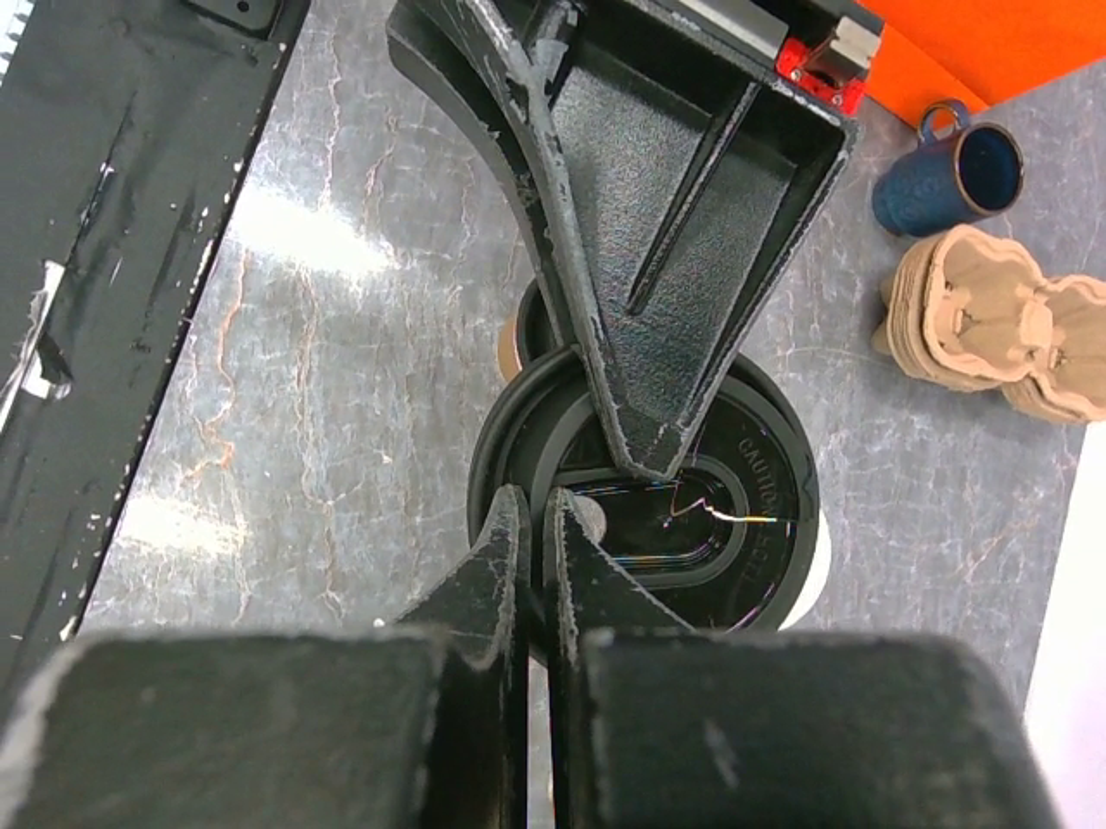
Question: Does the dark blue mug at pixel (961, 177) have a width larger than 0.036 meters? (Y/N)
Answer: Y

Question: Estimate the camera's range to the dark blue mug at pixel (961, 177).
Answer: ~0.492 meters

